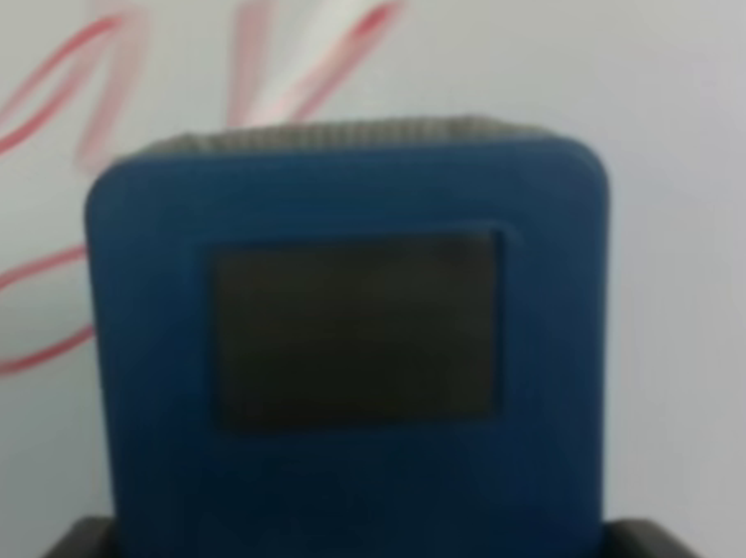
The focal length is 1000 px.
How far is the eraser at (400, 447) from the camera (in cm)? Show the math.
Actual size ≈ 5.0 cm
Edges: (110, 447), (602, 447)
Size in pixels = 602 - 110 = 492 px
Depth = focal length · actual size / size in pixels = 1000 · 5.0 / 492 = 10.2 cm
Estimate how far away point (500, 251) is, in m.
0.10
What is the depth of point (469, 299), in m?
0.10
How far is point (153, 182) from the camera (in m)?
0.10
